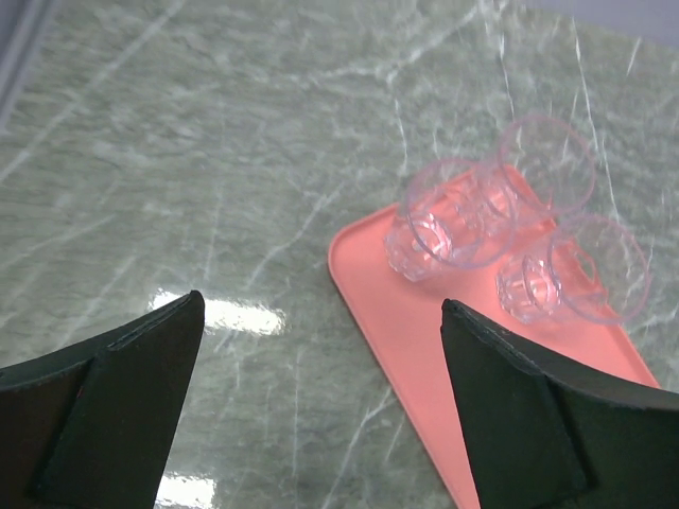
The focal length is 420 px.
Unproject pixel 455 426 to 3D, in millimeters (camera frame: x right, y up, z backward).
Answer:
(98, -142, -345)

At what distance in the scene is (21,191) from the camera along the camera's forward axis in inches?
13.20

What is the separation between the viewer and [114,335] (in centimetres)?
10.3

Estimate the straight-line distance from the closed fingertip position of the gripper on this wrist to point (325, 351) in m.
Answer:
0.205

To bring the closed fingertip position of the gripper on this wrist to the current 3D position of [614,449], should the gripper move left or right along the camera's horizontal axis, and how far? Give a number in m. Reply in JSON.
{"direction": "right", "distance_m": 0.044}

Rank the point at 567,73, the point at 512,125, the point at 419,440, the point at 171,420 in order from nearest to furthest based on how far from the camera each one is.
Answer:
the point at 171,420
the point at 419,440
the point at 512,125
the point at 567,73

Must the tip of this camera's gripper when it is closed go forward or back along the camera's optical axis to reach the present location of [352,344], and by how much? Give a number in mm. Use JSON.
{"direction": "forward", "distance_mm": 201}

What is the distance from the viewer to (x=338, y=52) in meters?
0.425

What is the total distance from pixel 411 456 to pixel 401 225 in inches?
7.74

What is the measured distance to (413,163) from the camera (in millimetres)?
406

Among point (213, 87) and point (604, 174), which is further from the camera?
point (604, 174)

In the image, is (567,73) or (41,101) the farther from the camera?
(567,73)

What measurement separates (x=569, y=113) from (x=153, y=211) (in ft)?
1.458

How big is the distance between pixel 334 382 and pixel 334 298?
0.069 meters

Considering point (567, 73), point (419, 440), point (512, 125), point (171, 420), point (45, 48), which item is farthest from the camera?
point (567, 73)

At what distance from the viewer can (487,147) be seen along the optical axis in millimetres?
427

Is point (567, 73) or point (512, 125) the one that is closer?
point (512, 125)

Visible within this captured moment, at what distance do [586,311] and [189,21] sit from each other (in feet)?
1.562

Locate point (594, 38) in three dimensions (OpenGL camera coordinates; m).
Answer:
(0.310, 0.264, -0.496)

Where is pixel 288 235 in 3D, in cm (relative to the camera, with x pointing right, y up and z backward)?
(-4.4, 1.9, -36.5)

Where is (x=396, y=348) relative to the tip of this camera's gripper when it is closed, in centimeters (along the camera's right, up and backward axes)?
(5.5, -6.0, -20.4)

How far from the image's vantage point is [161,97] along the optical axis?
37.8 cm

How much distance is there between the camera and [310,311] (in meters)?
0.351

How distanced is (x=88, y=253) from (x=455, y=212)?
32.2 cm

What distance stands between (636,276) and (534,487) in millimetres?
429

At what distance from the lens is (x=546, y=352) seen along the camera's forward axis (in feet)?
0.311

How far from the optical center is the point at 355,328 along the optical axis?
0.354 meters
